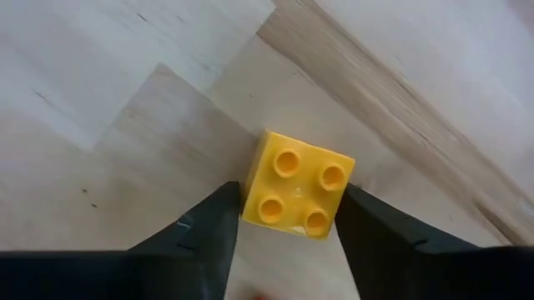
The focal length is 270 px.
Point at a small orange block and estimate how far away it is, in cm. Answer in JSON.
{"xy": [297, 179], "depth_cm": 8.9}
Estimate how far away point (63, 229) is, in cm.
9.7
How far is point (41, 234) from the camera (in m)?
0.096
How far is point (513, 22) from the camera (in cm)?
11.4
